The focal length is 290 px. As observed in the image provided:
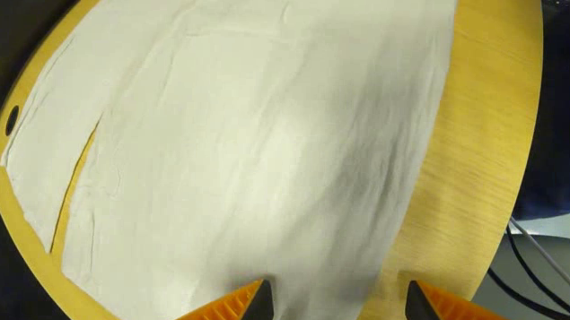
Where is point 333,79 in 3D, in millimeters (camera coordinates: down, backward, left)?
(-56, -166, -28)

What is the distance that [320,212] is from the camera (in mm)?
152

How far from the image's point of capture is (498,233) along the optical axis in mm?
122

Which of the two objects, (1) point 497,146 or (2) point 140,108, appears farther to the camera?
(2) point 140,108

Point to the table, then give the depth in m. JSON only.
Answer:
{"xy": [483, 111], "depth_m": 0.138}

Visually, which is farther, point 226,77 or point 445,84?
point 226,77

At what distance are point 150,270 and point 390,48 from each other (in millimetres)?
232

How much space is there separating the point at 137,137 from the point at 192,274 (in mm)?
118

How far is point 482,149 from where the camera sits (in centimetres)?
13.5

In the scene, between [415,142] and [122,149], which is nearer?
[415,142]

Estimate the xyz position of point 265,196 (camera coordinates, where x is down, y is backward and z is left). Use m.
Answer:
(0.023, -0.161, 0.012)

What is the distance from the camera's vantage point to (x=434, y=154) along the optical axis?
0.142 m

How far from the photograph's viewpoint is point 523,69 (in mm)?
135

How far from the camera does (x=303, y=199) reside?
15.5 centimetres

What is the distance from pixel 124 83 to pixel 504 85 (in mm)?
293

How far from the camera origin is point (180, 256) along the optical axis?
16.8 cm

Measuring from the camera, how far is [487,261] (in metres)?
0.120

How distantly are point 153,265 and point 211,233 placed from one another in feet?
0.192

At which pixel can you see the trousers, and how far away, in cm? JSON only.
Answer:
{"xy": [249, 111], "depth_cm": 17.5}
